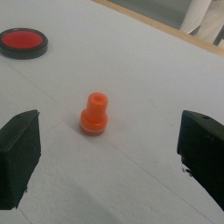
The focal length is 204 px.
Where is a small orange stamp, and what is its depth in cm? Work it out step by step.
Location: (94, 115)
Opposite edges: (94, 92), (94, 135)
Size in the image = 135 - 92 = 43 px
Actual size ≈ 4.1 cm
Distance = focal length × actual size / size in the image = 204 × 4.1 / 43 = 19.5 cm
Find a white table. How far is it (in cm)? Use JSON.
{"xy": [155, 61], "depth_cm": 31.4}
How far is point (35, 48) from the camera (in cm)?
27.0
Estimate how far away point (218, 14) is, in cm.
268.8
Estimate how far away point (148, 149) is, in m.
0.19
